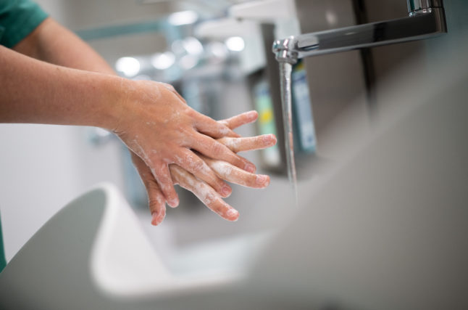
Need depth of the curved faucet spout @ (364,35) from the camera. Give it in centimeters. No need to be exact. Around 75 centimeters.
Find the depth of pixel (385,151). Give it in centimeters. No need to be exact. Somewhere near 56 centimeters.
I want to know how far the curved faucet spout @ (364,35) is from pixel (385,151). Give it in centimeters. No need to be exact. It comes to 24 centimeters.
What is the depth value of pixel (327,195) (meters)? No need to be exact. Maybe 0.56 meters.
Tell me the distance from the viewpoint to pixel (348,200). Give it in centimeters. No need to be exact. Roughly 56 centimeters from the viewpoint.
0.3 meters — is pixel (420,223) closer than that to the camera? no
